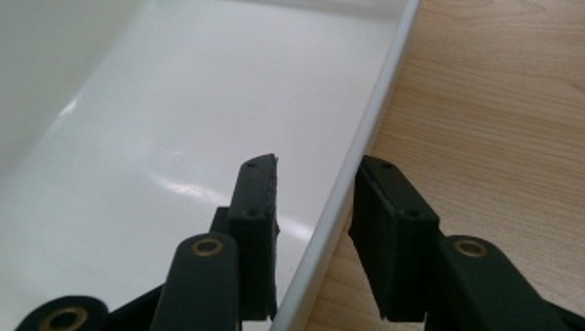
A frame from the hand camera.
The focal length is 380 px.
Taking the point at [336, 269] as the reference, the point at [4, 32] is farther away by 0.03 metres.
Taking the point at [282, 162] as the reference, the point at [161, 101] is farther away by 0.03 metres.
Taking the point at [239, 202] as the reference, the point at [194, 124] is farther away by 0.13 metres.
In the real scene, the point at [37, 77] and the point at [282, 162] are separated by 0.15 metres, point to point.
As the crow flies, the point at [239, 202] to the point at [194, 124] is 0.14 metres.
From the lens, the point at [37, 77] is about 0.21 metres away.
